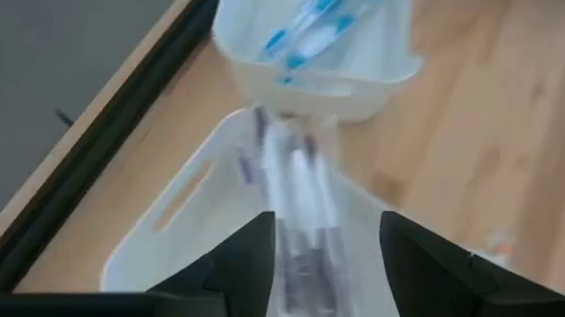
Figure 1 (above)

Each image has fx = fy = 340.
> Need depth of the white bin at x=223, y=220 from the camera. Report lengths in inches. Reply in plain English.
Looks like 10.0 inches.
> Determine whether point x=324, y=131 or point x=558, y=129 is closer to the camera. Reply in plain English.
Point x=324, y=131, it seems.
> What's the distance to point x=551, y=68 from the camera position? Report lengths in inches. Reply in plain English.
It's 12.2 inches away.
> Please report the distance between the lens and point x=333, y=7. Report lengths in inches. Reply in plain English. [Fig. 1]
It's 11.1 inches away.
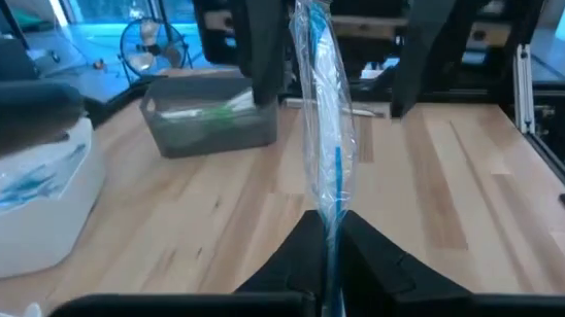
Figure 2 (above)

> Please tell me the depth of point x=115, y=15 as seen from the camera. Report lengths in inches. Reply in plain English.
Estimated at 170.9 inches.
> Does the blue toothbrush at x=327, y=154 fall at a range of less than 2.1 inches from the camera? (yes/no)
No.
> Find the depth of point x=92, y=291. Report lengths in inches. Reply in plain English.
Maybe 12.4 inches.
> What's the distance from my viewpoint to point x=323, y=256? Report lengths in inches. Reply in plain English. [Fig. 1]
7.5 inches from the camera.
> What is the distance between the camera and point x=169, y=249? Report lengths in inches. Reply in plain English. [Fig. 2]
Approximately 13.9 inches.
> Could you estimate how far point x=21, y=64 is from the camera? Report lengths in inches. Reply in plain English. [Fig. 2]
I'd estimate 130.6 inches.
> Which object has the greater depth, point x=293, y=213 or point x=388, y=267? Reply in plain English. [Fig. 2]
That's point x=293, y=213.
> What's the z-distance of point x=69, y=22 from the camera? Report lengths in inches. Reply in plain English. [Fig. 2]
Approximately 179.6 inches.
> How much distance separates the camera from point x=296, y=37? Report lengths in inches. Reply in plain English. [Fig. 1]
It's 8.9 inches away.
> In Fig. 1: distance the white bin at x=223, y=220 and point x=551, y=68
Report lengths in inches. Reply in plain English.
~13.4 inches
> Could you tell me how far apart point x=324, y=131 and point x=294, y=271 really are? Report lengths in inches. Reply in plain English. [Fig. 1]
Best guess: 3.5 inches.
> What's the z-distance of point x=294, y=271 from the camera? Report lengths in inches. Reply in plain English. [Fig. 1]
Estimated at 7.4 inches.
